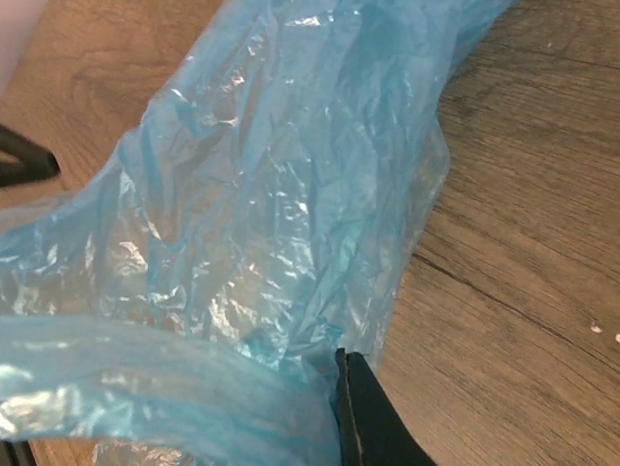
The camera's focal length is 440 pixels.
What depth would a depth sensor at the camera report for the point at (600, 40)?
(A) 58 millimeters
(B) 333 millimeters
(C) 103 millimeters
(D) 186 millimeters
D
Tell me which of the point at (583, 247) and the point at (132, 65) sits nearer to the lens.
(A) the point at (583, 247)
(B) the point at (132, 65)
A
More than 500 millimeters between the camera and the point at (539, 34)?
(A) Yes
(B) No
B
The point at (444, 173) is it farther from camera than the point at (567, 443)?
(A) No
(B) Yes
B
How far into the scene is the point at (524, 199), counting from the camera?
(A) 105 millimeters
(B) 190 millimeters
B
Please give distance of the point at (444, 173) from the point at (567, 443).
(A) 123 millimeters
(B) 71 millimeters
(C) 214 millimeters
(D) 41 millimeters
A
